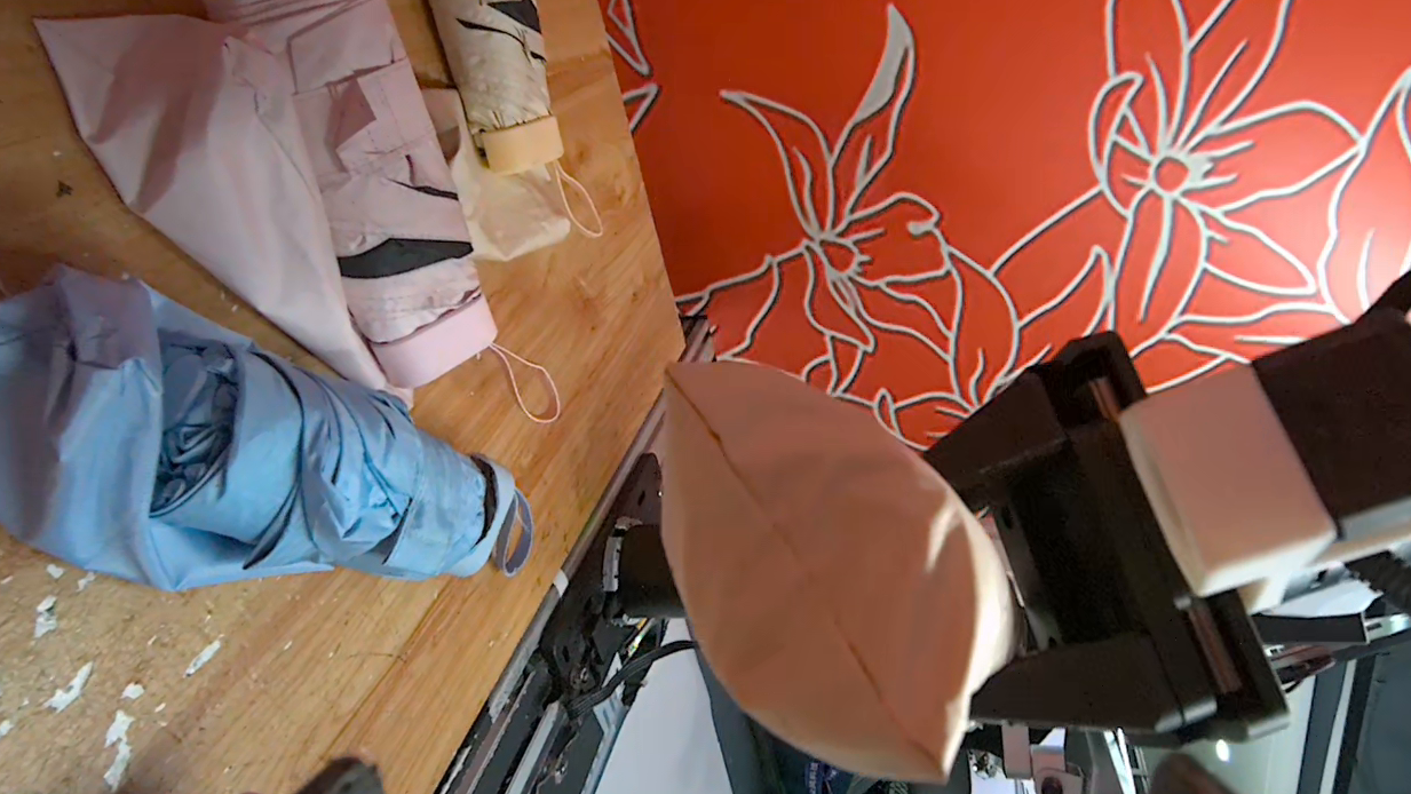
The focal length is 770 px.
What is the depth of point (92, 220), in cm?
24.3
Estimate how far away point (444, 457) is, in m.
0.32
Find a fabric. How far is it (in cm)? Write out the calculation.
Pixel: (905, 628)
Endpoints: (666, 496), (1002, 664)
Apparent size = √((1002 − 666)² + (664 − 496)²) = 376 px
True size ≈ 6.1 cm
Depth = focal length × true size / apparent size = 770 × 6.1 / 376 = 12.5 cm
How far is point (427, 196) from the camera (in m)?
0.33
